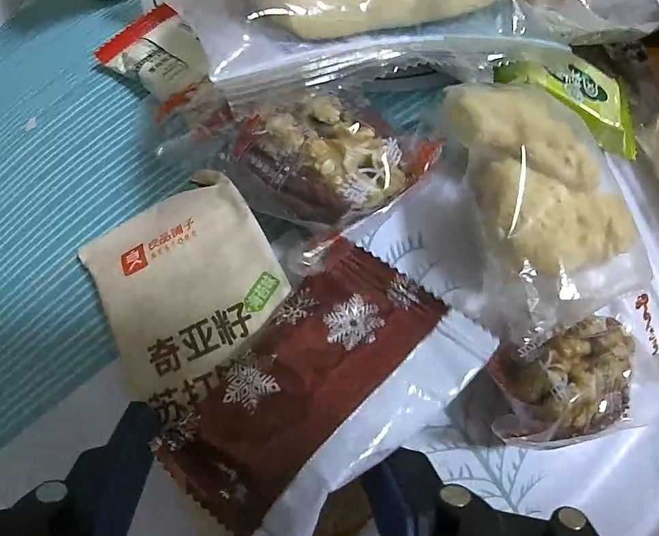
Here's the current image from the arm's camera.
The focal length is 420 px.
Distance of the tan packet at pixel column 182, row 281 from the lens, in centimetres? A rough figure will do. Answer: ~12 cm
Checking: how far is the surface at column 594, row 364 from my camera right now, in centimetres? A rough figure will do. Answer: ~10 cm
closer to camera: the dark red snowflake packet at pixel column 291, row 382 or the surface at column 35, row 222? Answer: the dark red snowflake packet at pixel column 291, row 382
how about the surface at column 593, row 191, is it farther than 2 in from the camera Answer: yes
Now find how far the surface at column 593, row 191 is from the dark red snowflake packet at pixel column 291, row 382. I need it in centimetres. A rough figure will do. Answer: ~11 cm
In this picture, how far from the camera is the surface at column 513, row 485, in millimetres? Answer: ~123 mm
